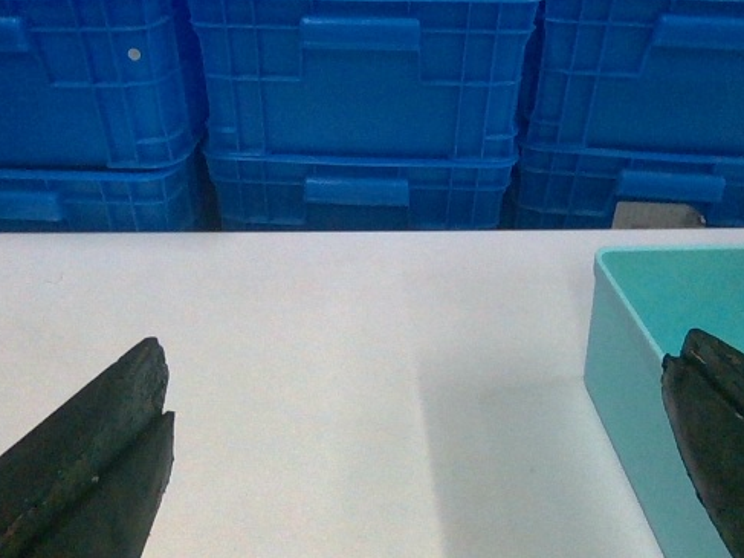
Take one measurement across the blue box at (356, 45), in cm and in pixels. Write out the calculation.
Physical size ≈ 28.8 cm
Edge pixels: (202, 45), (524, 45)
Size in the image = 524 - 202 = 322 px
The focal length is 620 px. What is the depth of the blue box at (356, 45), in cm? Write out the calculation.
Distance = focal length × physical size / size in the image = 620 × 28.8 / 322 = 55.5 cm
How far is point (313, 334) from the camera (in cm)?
46.9
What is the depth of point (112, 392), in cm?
8.3
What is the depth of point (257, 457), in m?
0.372
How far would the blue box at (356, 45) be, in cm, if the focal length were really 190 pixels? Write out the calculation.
Distance = focal length × physical size / size in the image = 190 × 28.8 / 322 = 17.0 cm
